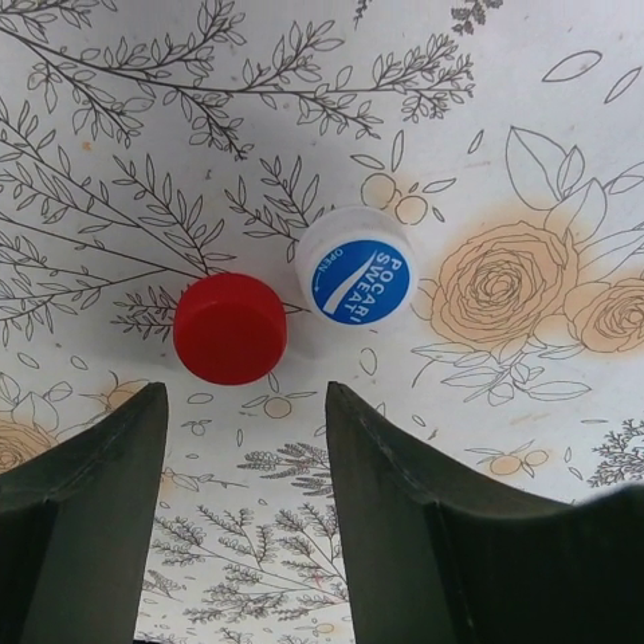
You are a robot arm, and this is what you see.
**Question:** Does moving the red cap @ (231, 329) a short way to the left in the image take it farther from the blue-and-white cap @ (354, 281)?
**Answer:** yes

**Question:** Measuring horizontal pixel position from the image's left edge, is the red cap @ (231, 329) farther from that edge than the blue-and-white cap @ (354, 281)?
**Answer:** no

